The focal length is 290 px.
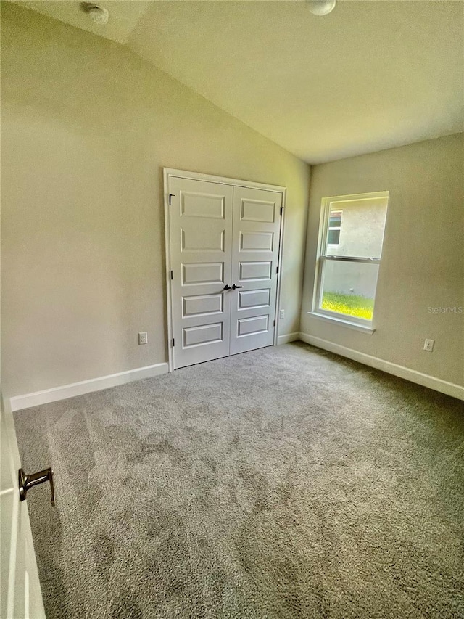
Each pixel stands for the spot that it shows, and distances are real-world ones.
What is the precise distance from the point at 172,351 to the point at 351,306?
2262 millimetres

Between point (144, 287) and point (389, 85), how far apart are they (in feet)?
8.49

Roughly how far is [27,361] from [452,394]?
385 cm

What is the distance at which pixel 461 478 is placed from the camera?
1.83 metres

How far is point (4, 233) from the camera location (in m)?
2.18

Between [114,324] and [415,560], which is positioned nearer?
[415,560]

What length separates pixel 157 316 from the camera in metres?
3.01

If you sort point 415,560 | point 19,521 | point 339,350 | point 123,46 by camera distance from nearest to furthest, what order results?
1. point 19,521
2. point 415,560
3. point 123,46
4. point 339,350

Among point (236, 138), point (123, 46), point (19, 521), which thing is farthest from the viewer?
point (236, 138)

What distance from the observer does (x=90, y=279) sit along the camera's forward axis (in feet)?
8.46

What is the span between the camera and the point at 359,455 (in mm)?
2027

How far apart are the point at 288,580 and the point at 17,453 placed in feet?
4.03

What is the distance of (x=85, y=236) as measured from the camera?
2494mm

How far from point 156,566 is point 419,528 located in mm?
1320

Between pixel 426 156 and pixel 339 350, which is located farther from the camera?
pixel 339 350

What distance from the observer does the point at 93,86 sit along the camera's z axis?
233 cm

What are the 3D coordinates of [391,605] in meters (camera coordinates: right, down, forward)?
(0.65, 1.20, 1.19)

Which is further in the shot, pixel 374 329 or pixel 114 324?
pixel 374 329

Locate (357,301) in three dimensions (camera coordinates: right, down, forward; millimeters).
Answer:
(1539, -98, 3592)

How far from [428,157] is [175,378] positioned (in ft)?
10.7

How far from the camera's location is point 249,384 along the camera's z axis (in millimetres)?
2984

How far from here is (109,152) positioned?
2480 millimetres

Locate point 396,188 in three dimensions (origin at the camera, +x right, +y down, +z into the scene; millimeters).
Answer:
(1691, -1247, 3006)
